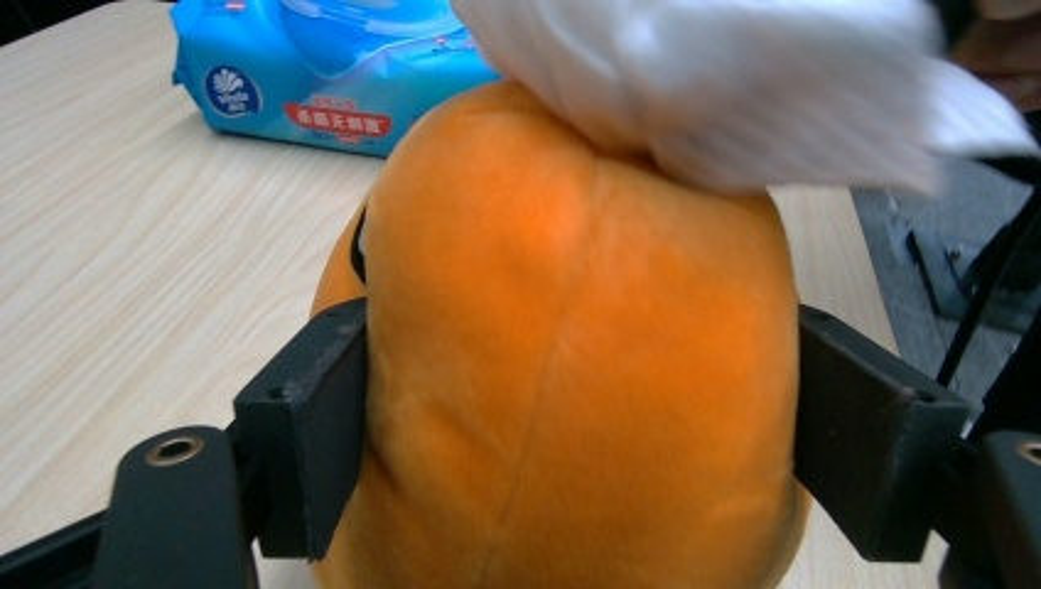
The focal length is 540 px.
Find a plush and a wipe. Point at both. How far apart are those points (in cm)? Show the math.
Plush: at (575, 288), depth ≈ 6.6 cm
Wipe: at (764, 92), depth ≈ 6.4 cm
Offset across the image ≈ 3.3 cm
Depth offset = 6.6 − 6.4 = 0.2 cm
Total distance = √(offset across the image² + depth offset²) = √(3.3² + 0.2²) = 3.3 cm
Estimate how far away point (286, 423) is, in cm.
6.3
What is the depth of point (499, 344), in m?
0.067
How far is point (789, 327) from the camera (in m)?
0.074
